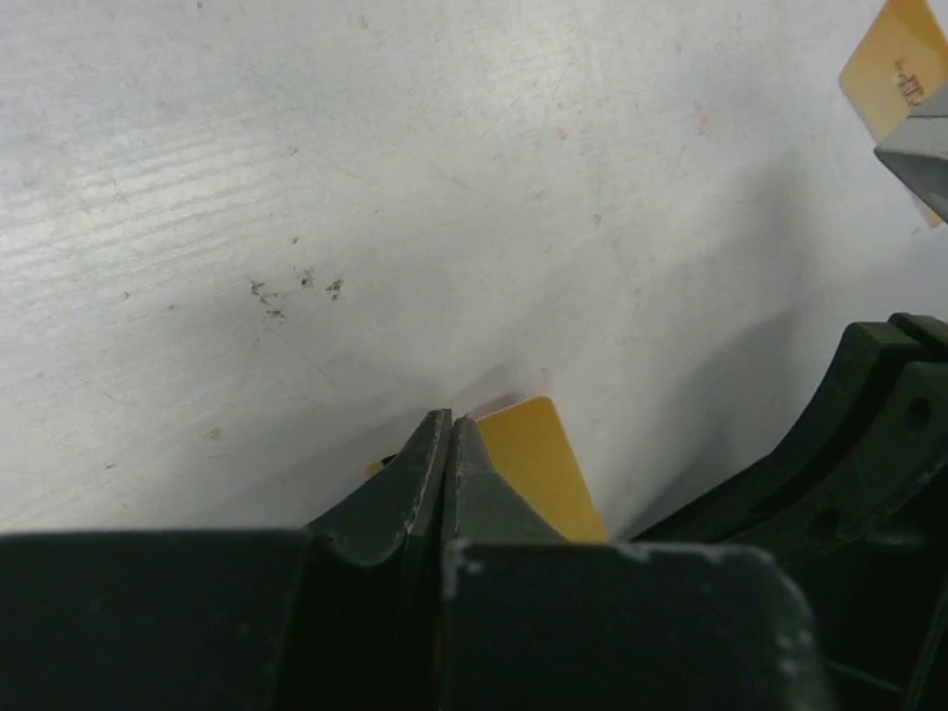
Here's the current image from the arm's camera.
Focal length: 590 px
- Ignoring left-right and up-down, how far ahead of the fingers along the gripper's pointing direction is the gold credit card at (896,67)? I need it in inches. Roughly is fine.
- Approximately 6 inches.
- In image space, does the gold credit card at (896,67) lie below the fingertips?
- No.
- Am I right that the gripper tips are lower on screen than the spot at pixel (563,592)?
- No.
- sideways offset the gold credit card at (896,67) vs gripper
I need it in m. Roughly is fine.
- Right 0.16 metres.
